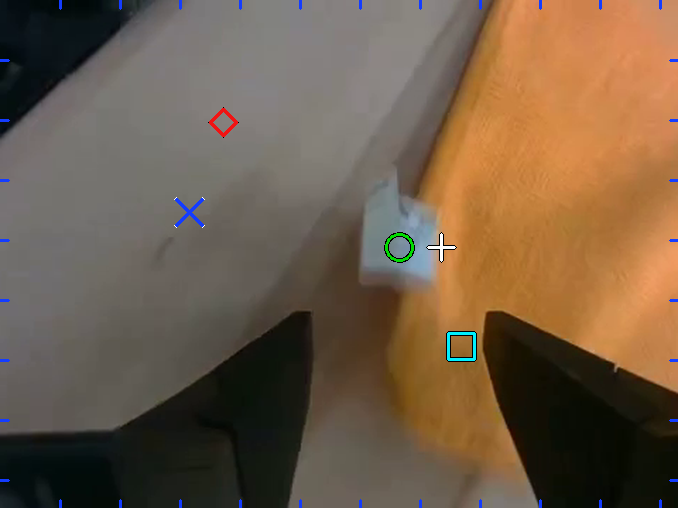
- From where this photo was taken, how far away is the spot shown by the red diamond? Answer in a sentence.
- The z-distance from the camera to the spot shown by the red diamond is 11.8 cm.
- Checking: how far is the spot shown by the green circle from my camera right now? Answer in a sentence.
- The spot shown by the green circle lies at roughly 10.7 cm from the camera.
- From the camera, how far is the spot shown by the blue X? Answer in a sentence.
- Measured from the camera, the spot shown by the blue X is 11.2 cm away.
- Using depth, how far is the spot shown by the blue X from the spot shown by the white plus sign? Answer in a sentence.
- The straight-line distance between the spot shown by the blue X and the spot shown by the white plus sign is 6.4 cm.
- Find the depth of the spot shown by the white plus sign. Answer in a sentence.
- The distance between the camera and the spot shown by the white plus sign comes out to 12.1 cm.
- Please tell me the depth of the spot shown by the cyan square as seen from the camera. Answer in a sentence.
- The estimated depth of the spot shown by the cyan square from the camera is 12.0 cm.
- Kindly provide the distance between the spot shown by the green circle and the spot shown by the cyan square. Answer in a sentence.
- The spot shown by the cyan square lies at a distance from the spot shown by the green circle of about 3.4 cm.
